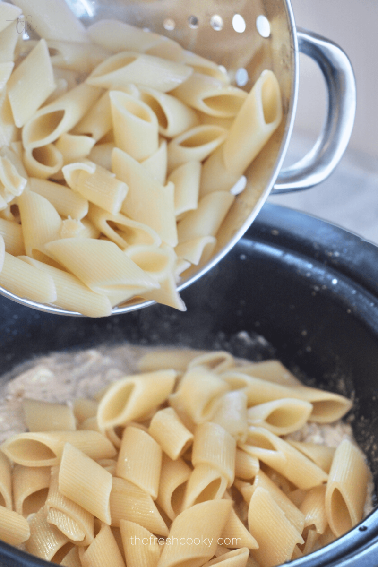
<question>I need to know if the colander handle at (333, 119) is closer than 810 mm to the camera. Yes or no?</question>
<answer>yes</answer>
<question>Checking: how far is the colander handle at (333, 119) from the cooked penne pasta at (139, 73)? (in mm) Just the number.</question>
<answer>83</answer>
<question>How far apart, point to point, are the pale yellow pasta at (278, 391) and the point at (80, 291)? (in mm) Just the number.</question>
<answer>115</answer>
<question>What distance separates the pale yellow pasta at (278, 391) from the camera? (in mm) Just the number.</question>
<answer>390</answer>
